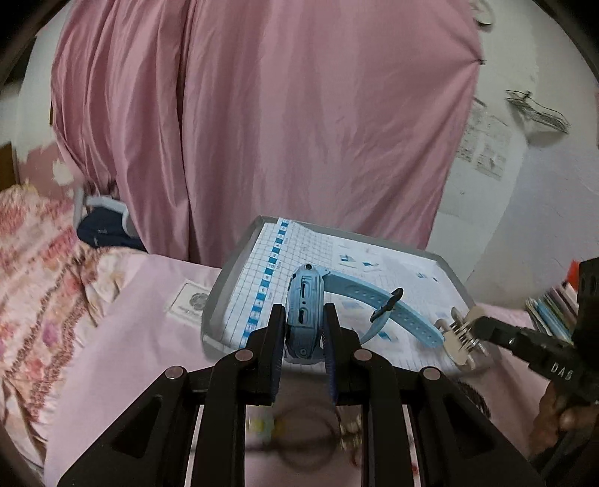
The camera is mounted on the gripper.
3D dist the spot at <484, 332> to the spot at <343, 197>: 0.649 metres.
the spot at <401, 179> distance from viewpoint: 0.683 metres.
the spot at <343, 197> depth estimate: 0.738 metres.
lens-to-spot at <425, 208> distance: 0.743 metres.
real distance the spot at <477, 141> to the spot at <176, 249>: 1.205 metres.
the spot at <477, 141> z-depth: 0.645 metres.
range to the spot at <234, 314>: 0.229 metres.
